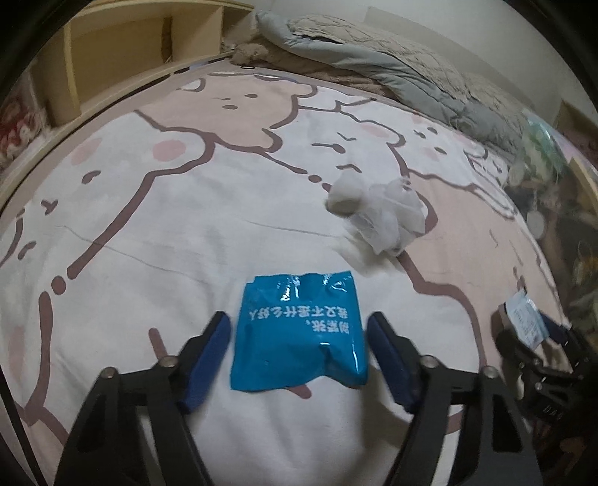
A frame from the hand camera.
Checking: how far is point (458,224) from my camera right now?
19.9 cm
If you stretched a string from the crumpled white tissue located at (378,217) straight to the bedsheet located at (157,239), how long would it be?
14.7 cm
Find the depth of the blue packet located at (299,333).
10.2 cm
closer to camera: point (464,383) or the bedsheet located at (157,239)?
point (464,383)
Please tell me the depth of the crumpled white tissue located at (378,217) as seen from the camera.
14.6 cm
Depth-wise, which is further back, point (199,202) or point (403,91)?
point (403,91)
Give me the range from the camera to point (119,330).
8.8 cm
